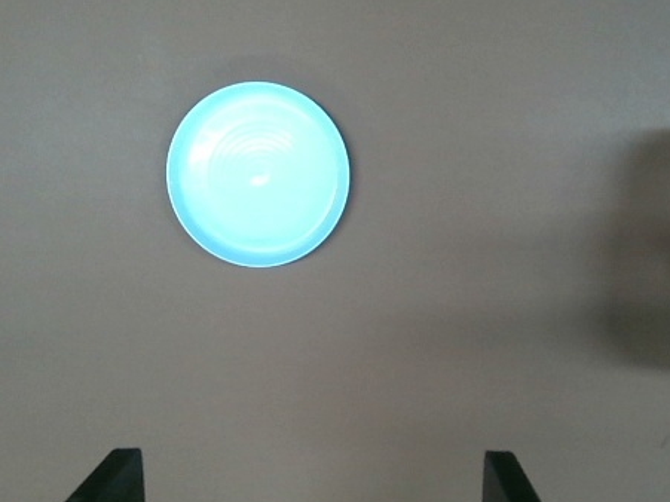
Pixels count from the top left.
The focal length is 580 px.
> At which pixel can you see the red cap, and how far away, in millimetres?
I don't see any red cap in this image.
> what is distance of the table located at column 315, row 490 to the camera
644 mm or so.
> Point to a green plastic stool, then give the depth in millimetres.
This image doesn't seem to have a green plastic stool in it.
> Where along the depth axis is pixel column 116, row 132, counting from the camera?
About 605 mm from the camera.
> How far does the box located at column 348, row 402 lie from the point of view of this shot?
This photo doesn't show any box.
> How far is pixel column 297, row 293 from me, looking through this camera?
That's 617 mm.
